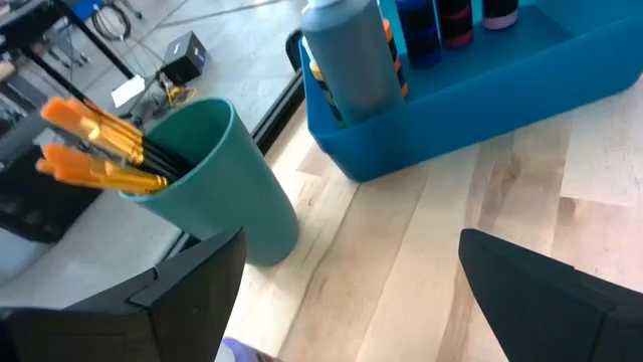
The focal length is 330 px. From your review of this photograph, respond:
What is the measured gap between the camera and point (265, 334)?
23.4cm

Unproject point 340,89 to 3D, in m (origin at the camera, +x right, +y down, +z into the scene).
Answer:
(0.011, -0.065, 0.224)

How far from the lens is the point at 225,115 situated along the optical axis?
220 millimetres

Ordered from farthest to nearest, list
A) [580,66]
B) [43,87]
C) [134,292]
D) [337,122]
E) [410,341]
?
[43,87] > [337,122] > [580,66] > [410,341] > [134,292]

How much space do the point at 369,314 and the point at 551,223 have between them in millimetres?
129

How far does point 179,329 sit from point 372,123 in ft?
0.616

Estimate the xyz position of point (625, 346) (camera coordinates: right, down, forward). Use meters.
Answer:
(0.051, 0.028, 0.055)

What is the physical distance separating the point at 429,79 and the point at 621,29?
156 millimetres

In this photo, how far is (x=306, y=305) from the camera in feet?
0.771

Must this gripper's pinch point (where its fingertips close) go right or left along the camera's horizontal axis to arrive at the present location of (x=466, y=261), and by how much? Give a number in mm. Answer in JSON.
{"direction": "right", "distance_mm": 35}

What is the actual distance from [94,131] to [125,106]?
3070 mm

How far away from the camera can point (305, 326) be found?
0.226 meters

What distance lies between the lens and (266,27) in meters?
2.906

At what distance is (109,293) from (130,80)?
3.488 meters

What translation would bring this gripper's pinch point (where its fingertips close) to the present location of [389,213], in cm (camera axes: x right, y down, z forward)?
(4.1, 0.4, 14.5)

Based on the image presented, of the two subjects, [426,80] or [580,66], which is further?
[426,80]

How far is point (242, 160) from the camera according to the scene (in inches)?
7.76

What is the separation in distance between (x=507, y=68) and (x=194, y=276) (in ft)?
0.734

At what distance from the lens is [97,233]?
1973 mm

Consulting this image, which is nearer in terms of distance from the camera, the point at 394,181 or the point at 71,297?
the point at 394,181

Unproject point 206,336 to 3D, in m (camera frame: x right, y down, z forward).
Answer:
(-0.029, 0.038, 0.080)

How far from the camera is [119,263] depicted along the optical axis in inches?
67.72

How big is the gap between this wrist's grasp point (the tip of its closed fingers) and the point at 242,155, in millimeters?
112

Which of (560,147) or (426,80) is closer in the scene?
(560,147)

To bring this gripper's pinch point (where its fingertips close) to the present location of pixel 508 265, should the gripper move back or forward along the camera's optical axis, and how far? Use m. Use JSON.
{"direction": "back", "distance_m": 0.027}

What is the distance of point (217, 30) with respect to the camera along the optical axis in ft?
11.118

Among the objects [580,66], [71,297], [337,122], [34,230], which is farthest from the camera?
[34,230]
